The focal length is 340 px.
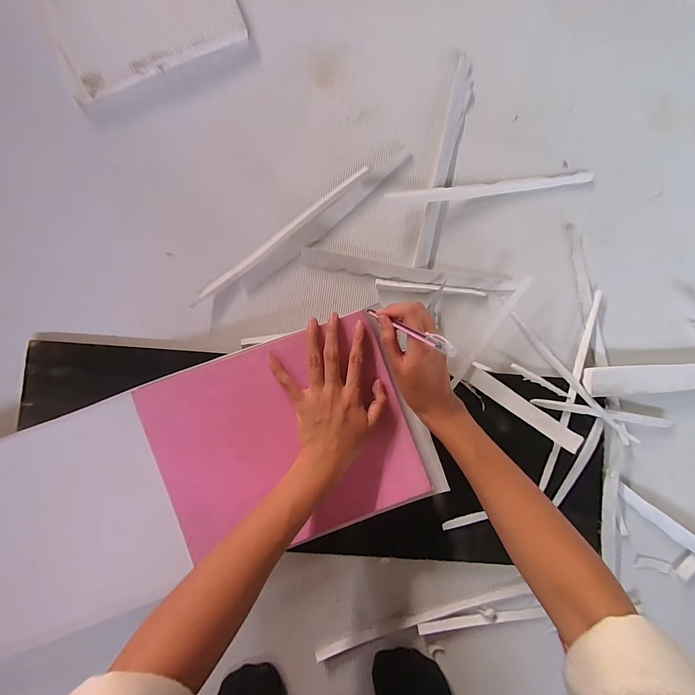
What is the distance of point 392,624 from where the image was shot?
40.8 centimetres

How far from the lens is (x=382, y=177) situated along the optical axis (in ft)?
1.394

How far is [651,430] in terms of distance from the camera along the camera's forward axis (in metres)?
0.417

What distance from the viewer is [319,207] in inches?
16.54

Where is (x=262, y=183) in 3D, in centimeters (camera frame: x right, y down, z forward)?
(-11.3, -21.7, 44.8)

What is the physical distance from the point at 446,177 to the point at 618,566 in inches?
20.27

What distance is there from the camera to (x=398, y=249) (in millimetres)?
421

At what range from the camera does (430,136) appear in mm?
424

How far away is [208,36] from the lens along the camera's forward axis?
416 mm

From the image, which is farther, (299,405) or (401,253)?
(401,253)

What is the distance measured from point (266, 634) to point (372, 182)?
580 millimetres

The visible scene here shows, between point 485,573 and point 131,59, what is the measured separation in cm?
75.9

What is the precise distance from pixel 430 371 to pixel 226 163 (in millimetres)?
371

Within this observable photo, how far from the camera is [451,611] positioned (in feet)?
1.341

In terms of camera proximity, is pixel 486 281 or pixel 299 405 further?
pixel 486 281

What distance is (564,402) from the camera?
0.409 m

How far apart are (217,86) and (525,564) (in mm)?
622

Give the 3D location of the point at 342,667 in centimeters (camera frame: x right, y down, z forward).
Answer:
(-0.6, 39.1, 41.2)

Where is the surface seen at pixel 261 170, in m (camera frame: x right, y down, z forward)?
(-0.114, -0.233, 0.446)

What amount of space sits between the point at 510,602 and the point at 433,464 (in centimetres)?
19.8
